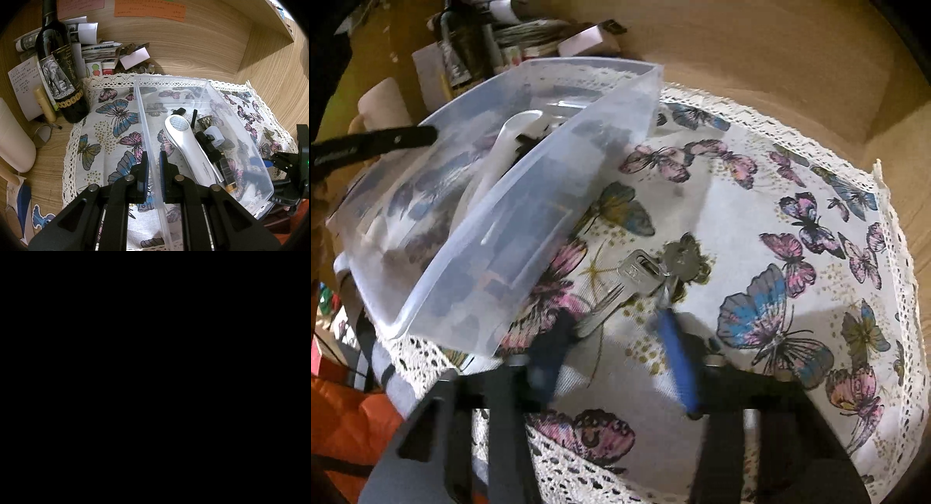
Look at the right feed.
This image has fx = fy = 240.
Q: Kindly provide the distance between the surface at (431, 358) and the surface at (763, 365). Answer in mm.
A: 194
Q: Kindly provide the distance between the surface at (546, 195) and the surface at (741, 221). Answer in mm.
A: 137
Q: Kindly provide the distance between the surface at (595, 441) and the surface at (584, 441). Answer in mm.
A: 5
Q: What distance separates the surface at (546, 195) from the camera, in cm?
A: 10.8
